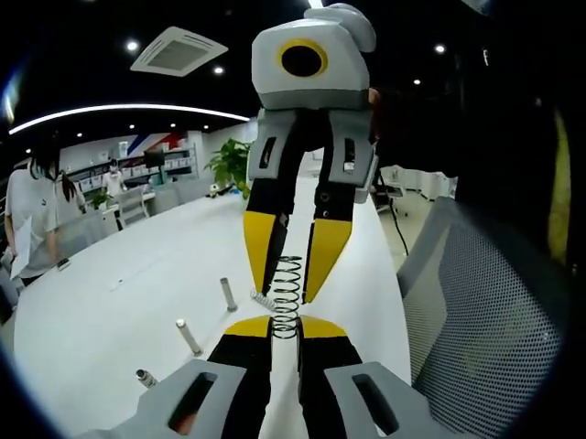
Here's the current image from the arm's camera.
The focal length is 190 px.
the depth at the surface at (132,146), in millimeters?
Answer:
3964 mm, roughly.
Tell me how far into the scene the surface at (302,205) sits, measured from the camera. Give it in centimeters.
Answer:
Somewhere near 87.8 cm.
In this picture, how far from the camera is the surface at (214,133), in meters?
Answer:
6.054 m from the camera.
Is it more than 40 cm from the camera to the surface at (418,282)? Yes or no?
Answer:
no
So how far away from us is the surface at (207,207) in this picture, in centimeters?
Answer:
Estimated at 104.5 cm.
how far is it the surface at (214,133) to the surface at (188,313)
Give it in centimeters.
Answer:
Roughly 725.7 cm.
